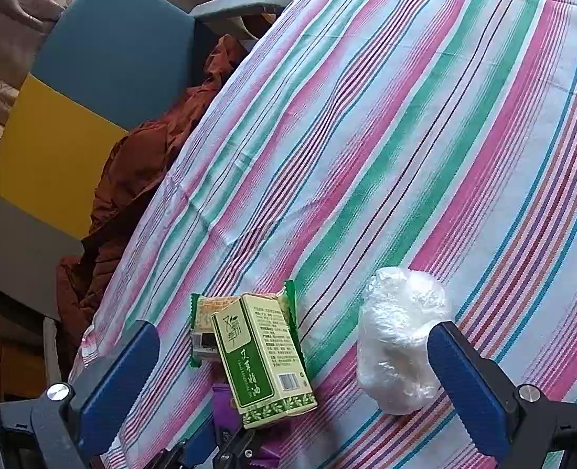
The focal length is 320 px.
What's the range from the camera to the spot at pixel (220, 288)?
Roughly 27.1cm from the viewpoint.

Who's closer to the camera, the spot at pixel (173, 201) or the spot at pixel (55, 109)?
The spot at pixel (173, 201) is the nearer one.

Tell me the distance from the viewpoint to the spot at pixel (570, 238).
It's roughly 11.2cm from the lens.

Guess how far the spot at pixel (246, 456) is from the lens.
The spot at pixel (246, 456) sits about 14.6cm away.

